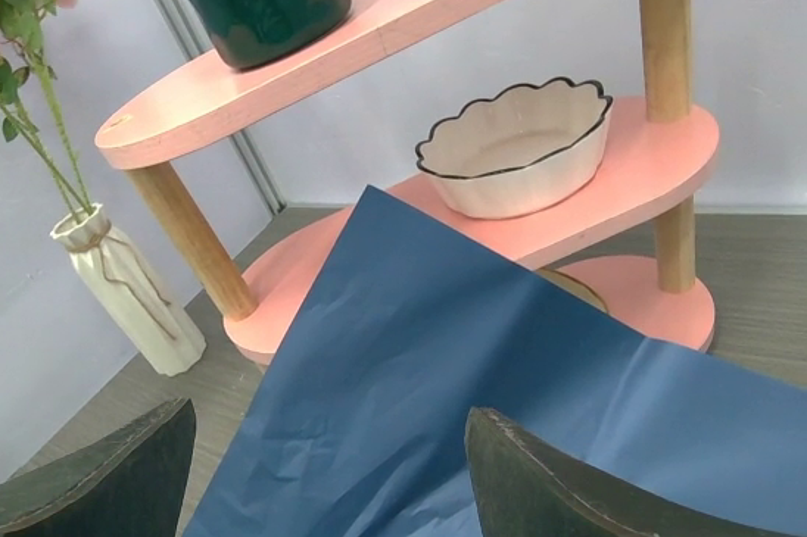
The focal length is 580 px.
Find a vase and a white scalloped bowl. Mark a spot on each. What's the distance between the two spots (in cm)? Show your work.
Vase: pixel (108, 261), depth ≈ 68.5 cm
White scalloped bowl: pixel (520, 149), depth ≈ 46.2 cm
Offset across the image ≈ 42.4 cm
Depth offset = 68.5 - 46.2 = 22.3 cm
Distance = √(offset across the image² + depth offset²) = √(42.4² + 22.3²) = 47.9 cm
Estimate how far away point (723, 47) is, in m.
0.536
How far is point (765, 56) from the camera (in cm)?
52.3
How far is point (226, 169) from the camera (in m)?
1.036
